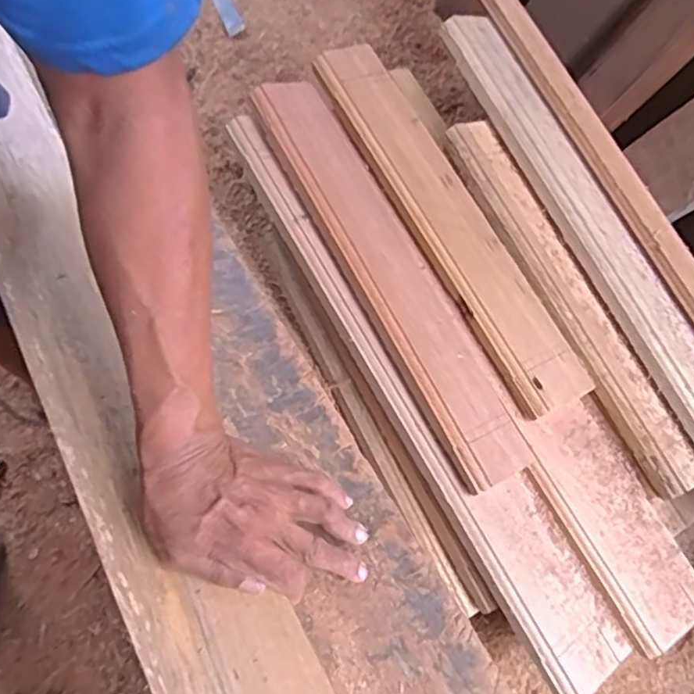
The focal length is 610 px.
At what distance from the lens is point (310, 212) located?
2.265 ft

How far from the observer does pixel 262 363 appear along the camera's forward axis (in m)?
0.569

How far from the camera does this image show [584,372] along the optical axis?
66.8 cm

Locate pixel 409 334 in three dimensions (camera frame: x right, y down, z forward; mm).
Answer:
(68, -10, 640)

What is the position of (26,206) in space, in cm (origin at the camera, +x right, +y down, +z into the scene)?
(-29.6, -12.6, 60.7)

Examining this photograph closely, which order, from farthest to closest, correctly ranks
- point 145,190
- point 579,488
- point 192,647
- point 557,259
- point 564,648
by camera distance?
point 557,259 → point 579,488 → point 564,648 → point 192,647 → point 145,190

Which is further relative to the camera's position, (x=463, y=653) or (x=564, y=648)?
(x=564, y=648)

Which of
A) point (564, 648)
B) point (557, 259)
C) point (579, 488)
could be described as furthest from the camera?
point (557, 259)

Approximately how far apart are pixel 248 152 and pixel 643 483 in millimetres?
583

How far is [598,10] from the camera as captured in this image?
0.825 meters

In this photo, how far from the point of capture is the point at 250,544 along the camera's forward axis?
15.88 inches

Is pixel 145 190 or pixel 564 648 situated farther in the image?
pixel 564 648

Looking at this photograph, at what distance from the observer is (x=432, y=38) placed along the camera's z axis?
3.447 ft

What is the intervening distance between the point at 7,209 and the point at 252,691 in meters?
0.488

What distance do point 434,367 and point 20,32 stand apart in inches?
17.29

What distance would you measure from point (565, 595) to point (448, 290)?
35.7cm

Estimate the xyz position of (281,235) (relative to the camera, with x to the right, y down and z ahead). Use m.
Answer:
(-0.071, -0.121, 0.707)

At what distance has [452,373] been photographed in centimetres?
63.3

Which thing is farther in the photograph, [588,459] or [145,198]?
[588,459]

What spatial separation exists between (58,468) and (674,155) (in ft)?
3.678

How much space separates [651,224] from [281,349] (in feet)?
1.503

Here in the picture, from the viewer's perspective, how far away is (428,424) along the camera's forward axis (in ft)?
2.046

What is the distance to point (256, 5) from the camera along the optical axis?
1055 mm
